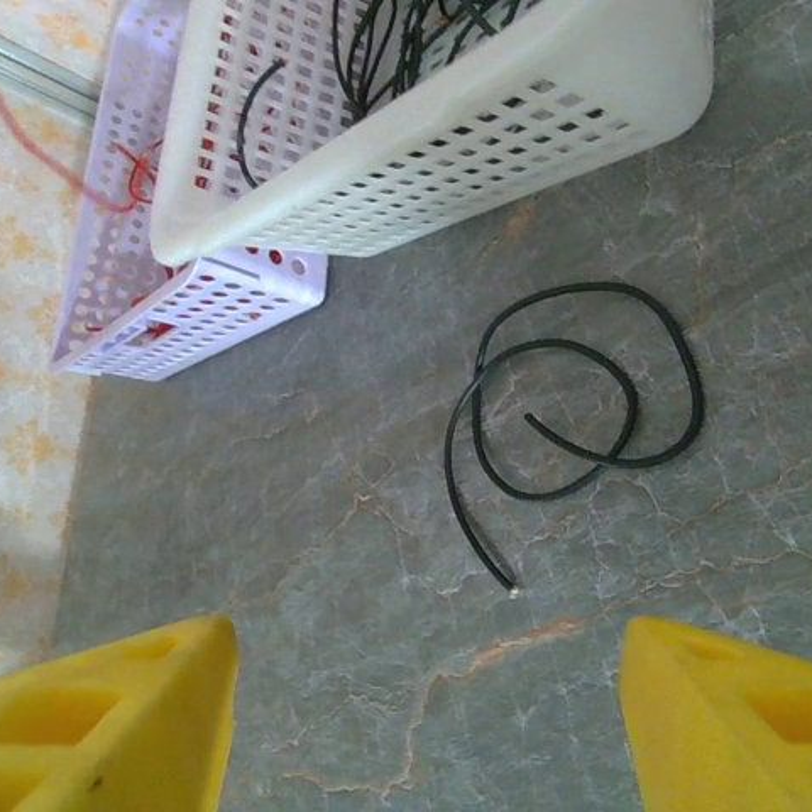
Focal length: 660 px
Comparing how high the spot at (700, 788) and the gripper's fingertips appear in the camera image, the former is lower.
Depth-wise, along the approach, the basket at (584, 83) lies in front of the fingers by 5.3 in.
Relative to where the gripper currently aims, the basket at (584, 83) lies 1.7 in to the right and 2.8 in up.
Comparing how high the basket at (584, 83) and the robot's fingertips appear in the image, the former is higher.
